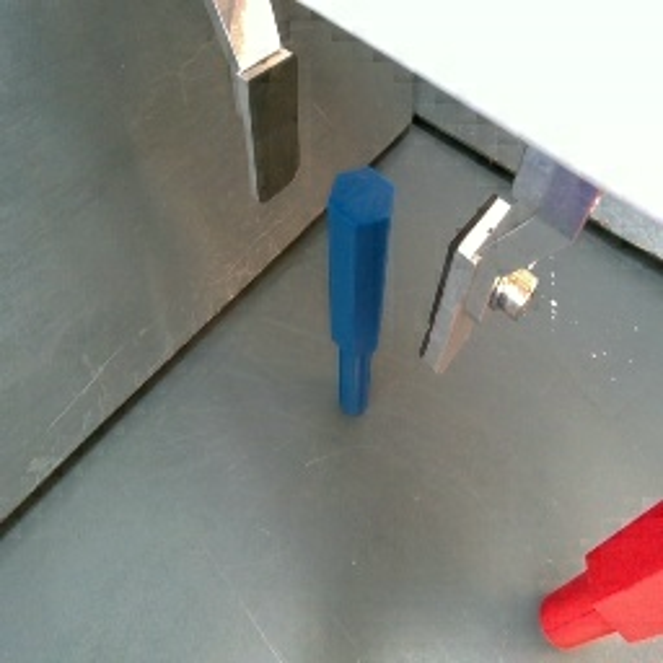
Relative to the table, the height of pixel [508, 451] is 0 mm.
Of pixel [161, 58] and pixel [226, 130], pixel [161, 58] is higher.
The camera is 184 mm above the table.
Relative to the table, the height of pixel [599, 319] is 0 mm.
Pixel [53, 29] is 102 mm above the table.
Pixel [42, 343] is 38 mm above the table.
